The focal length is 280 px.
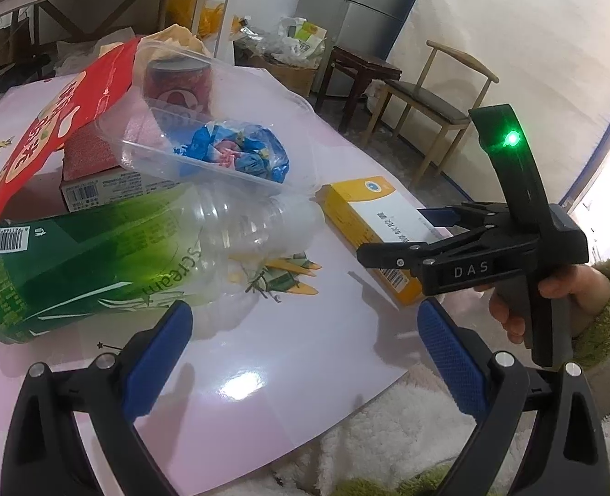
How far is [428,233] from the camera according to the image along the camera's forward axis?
0.736 feet

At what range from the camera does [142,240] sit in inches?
4.62

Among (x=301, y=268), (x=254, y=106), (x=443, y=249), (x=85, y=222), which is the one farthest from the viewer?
(x=254, y=106)

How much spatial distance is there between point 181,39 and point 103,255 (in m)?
0.257

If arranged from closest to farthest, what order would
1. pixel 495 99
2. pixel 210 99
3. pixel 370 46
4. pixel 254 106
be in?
1. pixel 210 99
2. pixel 254 106
3. pixel 495 99
4. pixel 370 46

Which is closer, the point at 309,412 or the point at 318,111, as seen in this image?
the point at 309,412

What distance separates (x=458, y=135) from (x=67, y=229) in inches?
64.13

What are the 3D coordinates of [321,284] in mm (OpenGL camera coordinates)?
(12, -26, -197)

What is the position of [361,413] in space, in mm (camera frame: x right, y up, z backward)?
(37, -110, -162)

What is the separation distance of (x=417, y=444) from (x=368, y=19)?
2094 millimetres

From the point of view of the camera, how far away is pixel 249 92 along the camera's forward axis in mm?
394

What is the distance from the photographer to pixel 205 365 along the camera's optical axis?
5.47 inches

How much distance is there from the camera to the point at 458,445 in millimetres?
157

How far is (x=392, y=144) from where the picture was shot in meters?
1.614

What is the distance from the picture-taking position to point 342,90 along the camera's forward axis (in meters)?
1.760

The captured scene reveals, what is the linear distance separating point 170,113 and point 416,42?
1890 millimetres

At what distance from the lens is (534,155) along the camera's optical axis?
3.463ft

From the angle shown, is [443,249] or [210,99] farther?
[210,99]

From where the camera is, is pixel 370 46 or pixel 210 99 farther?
pixel 370 46

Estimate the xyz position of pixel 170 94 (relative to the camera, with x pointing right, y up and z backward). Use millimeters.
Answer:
(-122, 135, -207)

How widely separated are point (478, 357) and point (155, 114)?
0.873ft

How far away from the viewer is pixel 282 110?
374 mm

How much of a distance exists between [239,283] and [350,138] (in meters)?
1.479
